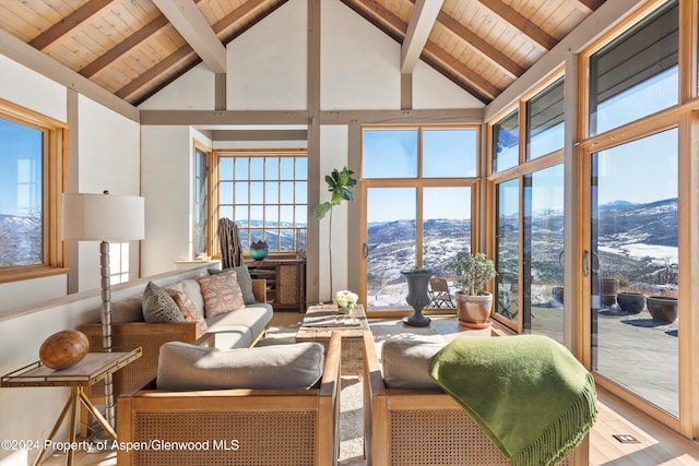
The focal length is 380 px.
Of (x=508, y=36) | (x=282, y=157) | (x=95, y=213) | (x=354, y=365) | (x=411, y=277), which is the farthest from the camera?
(x=282, y=157)

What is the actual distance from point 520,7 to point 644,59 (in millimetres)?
1584

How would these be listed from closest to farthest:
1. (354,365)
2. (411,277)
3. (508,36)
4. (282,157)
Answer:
(354,365) → (508,36) → (411,277) → (282,157)

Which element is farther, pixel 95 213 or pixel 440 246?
pixel 440 246

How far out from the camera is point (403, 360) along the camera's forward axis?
1.53 meters

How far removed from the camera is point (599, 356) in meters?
3.31

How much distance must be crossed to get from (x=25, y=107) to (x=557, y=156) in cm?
528

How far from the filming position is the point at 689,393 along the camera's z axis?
7.79 feet

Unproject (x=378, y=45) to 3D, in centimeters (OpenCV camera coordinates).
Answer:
(44, -287, 579)

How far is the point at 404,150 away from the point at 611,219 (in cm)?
327

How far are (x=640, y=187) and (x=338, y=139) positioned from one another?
3965 mm

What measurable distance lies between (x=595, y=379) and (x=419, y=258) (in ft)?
9.60

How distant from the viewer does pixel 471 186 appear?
5.89 meters

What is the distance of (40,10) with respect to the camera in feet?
11.8

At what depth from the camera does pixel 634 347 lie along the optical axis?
2.89 meters

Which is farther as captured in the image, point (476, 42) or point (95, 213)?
point (476, 42)

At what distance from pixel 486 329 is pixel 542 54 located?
3394mm

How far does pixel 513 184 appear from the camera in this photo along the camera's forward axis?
5.05 metres

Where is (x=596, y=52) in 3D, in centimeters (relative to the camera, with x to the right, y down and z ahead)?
(223, -162, 341)

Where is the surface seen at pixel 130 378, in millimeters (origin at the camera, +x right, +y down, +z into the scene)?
(-1476, 979, 2555)

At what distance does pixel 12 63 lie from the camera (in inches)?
137

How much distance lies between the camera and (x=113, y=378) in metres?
2.53

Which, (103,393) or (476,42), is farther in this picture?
(476,42)
